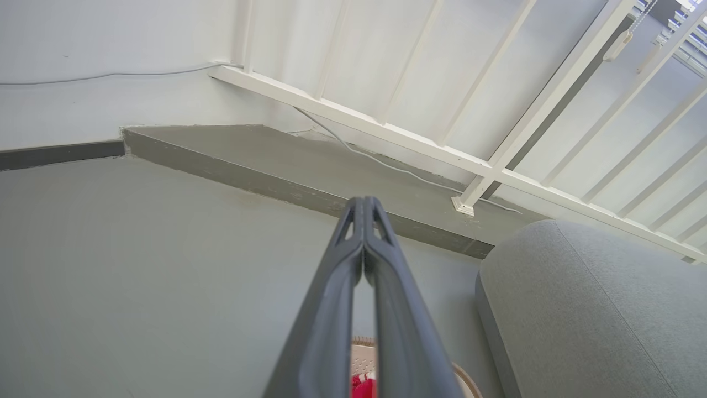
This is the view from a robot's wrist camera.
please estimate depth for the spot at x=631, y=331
About 36.1cm
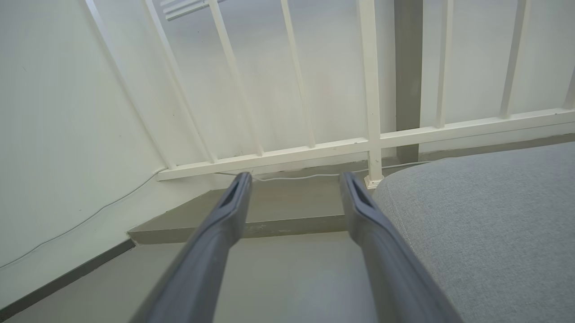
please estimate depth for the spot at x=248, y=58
About 80.5cm
